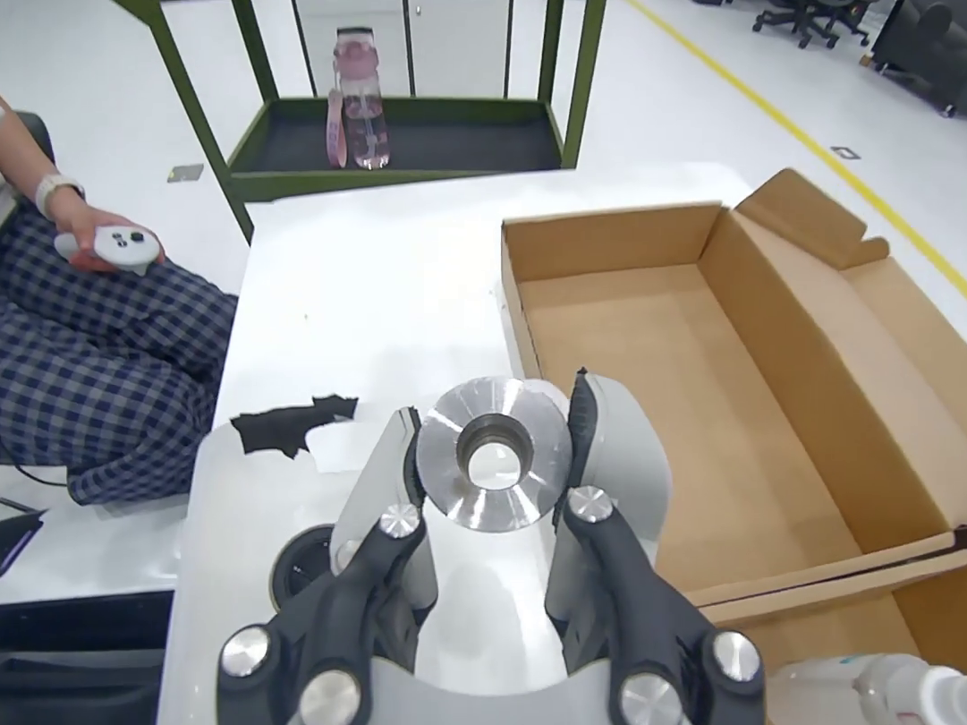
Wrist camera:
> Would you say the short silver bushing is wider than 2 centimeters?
yes
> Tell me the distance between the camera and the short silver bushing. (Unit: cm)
about 11.3 centimeters
